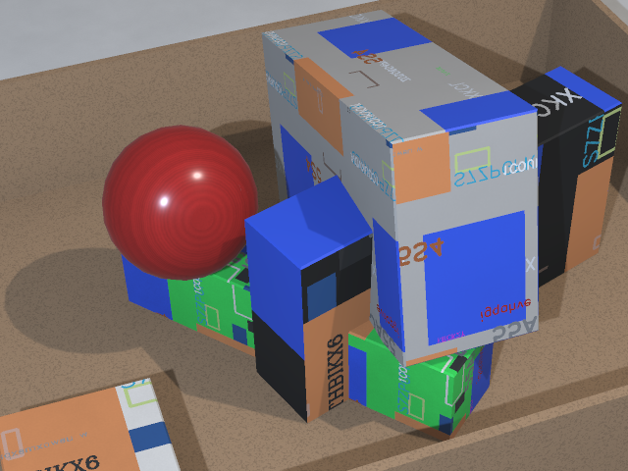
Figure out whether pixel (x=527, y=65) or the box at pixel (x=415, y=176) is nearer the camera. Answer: Between the box at pixel (x=415, y=176) and pixel (x=527, y=65), the one that comes first in depth is the box at pixel (x=415, y=176).
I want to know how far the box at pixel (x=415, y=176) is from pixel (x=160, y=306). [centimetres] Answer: A string stretched from the box at pixel (x=415, y=176) to pixel (x=160, y=306) would measure 17.9 cm.
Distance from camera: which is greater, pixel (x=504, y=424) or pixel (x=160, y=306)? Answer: Between pixel (x=504, y=424) and pixel (x=160, y=306), the greater distance from the camera belongs to pixel (x=160, y=306).
